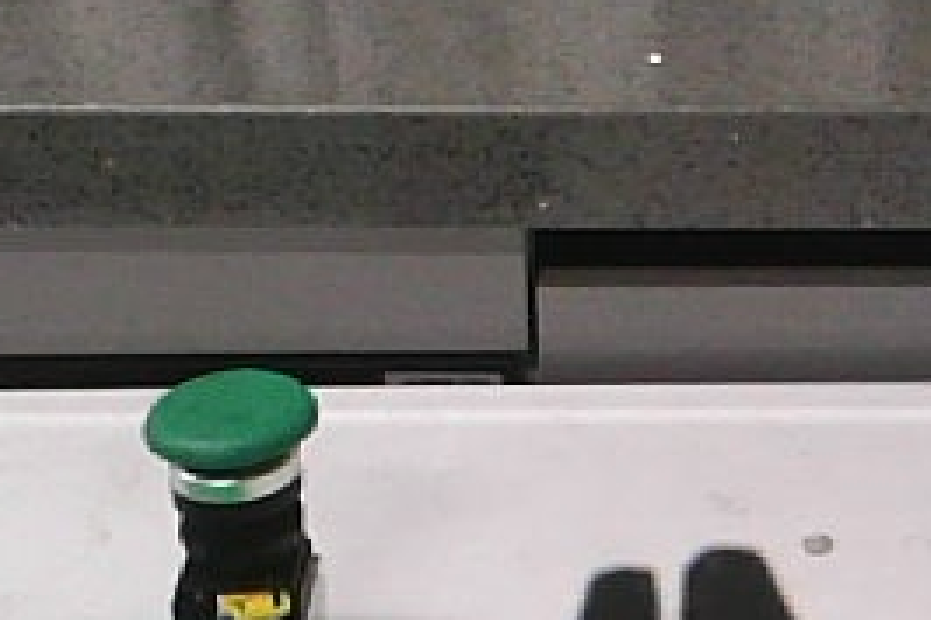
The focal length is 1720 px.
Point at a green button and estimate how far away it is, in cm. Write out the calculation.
Pixel: (232, 418)
Opposite edges: (150, 441), (316, 400)
Span in the image = √((316 − 150)² + (441 − 400)²) = 171 px
Actual span ≈ 3.8 cm
Depth = focal length × actual span / span in the image = 1720 × 3.8 / 171 = 38.2 cm
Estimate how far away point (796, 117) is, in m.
0.53
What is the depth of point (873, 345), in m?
0.57
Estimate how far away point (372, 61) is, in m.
0.57
